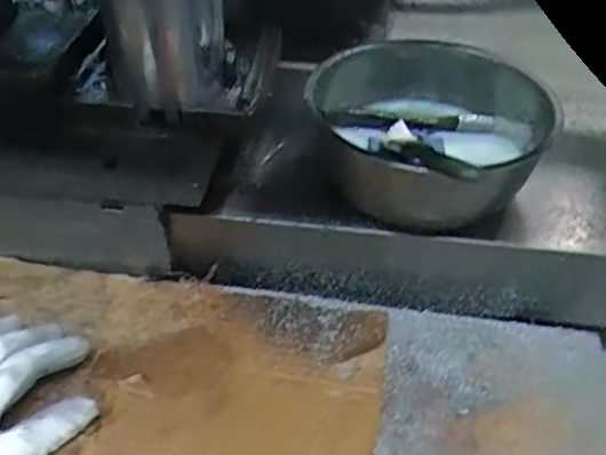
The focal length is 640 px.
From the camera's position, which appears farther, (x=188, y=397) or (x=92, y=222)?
(x=92, y=222)

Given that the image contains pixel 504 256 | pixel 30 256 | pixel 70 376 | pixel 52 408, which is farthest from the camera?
pixel 30 256

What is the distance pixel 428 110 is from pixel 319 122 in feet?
0.300

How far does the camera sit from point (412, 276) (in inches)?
20.09

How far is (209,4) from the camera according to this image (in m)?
0.462

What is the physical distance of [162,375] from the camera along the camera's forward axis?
437mm

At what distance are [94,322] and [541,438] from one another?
325 mm

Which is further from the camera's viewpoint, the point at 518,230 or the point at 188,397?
the point at 518,230

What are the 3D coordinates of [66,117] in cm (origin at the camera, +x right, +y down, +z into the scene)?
(-18.4, -8.6, 49.8)

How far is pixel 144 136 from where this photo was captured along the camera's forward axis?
1.592 feet

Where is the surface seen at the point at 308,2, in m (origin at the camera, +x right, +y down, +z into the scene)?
(0.005, -0.213, 0.606)

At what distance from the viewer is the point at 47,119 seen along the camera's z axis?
0.508m

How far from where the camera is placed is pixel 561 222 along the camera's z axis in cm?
49.7

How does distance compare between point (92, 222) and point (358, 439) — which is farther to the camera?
point (92, 222)

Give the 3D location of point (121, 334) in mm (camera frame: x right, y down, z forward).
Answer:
(-133, 79, 470)

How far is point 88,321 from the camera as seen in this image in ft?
1.579

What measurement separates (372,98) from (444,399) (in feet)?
0.813

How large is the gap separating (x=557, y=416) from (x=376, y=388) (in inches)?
4.76

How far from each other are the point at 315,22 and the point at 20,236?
0.349 meters

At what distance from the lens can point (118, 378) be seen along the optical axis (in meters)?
0.440

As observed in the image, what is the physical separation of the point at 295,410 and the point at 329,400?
0.025 metres

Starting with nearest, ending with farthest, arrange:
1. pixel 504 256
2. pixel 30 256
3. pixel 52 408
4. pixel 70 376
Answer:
pixel 52 408 → pixel 70 376 → pixel 504 256 → pixel 30 256

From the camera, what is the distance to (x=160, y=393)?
42.7cm
